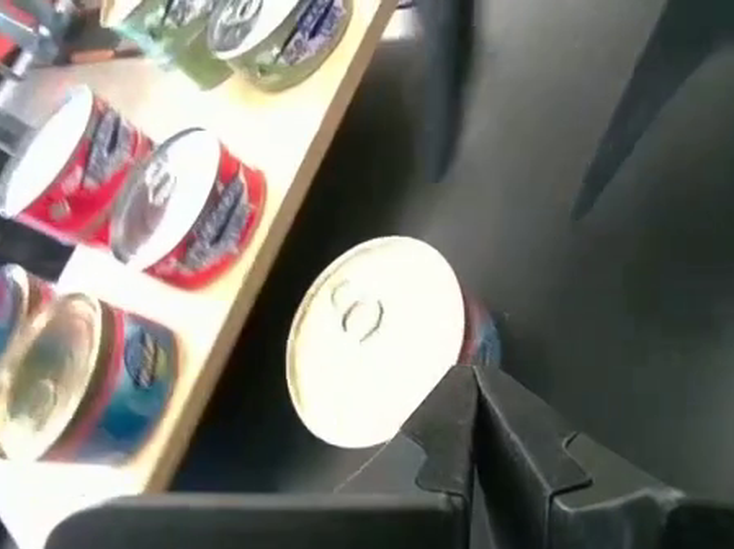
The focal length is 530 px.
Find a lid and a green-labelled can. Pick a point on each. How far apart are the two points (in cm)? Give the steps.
Lid: at (161, 201), depth ≈ 28.2 cm
Green-labelled can: at (273, 38), depth ≈ 28.7 cm
Difference in the image plane ≈ 10.8 cm
Depth difference = 28.7 - 28.2 = 0.5 cm
Distance = √(difference in the image plane² + depth difference²) = √(10.8² + 0.5²) = 10.8 cm
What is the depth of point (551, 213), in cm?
24.3
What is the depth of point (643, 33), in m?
0.253
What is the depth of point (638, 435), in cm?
19.1
